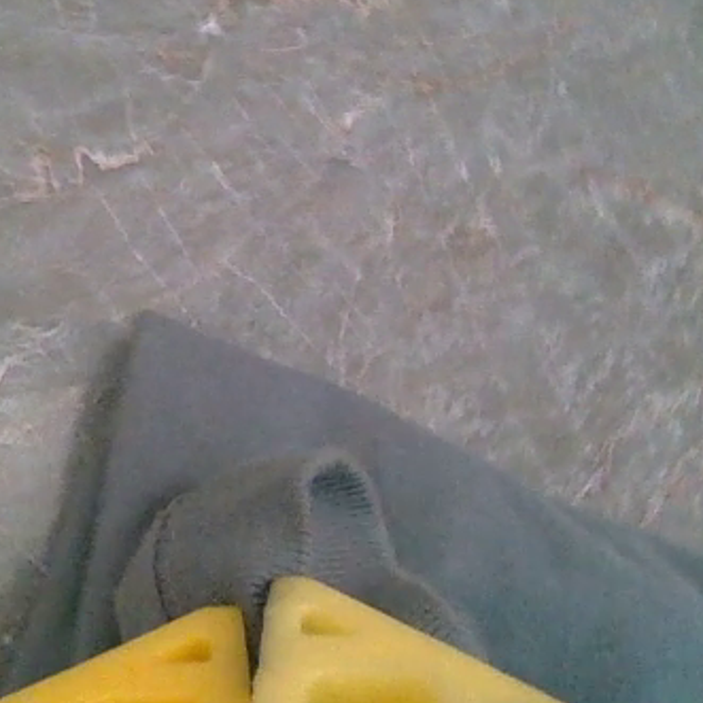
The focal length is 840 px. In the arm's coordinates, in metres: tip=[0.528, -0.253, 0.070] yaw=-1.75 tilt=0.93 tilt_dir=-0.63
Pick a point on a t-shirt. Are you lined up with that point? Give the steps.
T-shirt: pixel (489, 553)
Where the gripper would land if lowered straight down: (121, 630)
Error right in the picture ≈ 0.082 m
Error up in the picture ≈ 0.015 m
Picture right, in the arm's axes = (cos(yaw), sin(yaw)) = (cos(-1.75), sin(-1.75)) = (-0.178, -0.984)
Picture up, in the arm's axes = (-sin(yaw), cos(yaw)) = (0.984, -0.178)
Move = error right · picture right + error up · picture up = 0.082 · (-0.178, -0.984) + 0.015 · (0.984, -0.178) = (0.000, -0.083) m
New position = tip + move = (0.528, -0.253) + (0.000, -0.083) = (0.528, -0.336) m
Distance to move = √(0.000² + (-0.083)²) = 0.083 m
Lined up (within 0.02 m)? 0.083 ≥ 0.02, so no
